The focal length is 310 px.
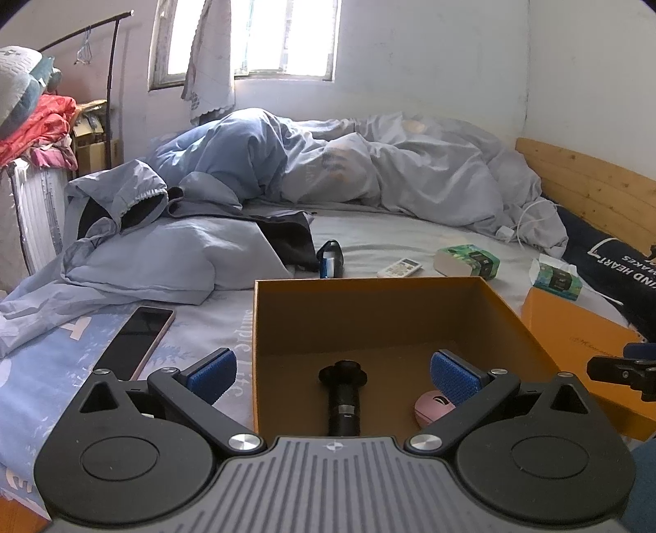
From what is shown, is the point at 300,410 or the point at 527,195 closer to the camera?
the point at 300,410

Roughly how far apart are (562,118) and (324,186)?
1.238 metres

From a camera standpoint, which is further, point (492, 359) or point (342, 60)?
point (342, 60)

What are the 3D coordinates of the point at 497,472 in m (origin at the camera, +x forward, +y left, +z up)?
(0.044, -0.030, -0.036)

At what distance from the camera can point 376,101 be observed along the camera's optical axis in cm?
123.4

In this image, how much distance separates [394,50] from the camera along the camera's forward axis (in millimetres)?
1116

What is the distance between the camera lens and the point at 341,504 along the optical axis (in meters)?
0.041

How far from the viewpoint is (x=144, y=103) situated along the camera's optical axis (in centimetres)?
106.8

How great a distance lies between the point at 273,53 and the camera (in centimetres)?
114.3

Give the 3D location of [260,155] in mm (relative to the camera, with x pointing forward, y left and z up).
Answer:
(785, 215, 352)

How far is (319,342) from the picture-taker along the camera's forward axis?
0.376m

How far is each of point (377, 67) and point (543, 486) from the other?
152.6 centimetres

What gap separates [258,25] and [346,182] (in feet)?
3.323

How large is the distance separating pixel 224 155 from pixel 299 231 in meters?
0.339

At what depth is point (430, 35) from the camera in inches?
42.28

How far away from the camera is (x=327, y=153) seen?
90.3 cm

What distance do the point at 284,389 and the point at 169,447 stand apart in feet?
0.951

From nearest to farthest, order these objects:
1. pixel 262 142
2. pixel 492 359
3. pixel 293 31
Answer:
pixel 492 359
pixel 262 142
pixel 293 31

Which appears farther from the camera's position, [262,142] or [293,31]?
[293,31]

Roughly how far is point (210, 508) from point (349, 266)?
0.579 metres

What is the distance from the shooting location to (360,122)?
3.858ft

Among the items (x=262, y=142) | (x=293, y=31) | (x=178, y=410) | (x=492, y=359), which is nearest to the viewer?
(x=178, y=410)

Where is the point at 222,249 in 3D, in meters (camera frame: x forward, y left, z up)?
(0.480, 0.191, 0.053)
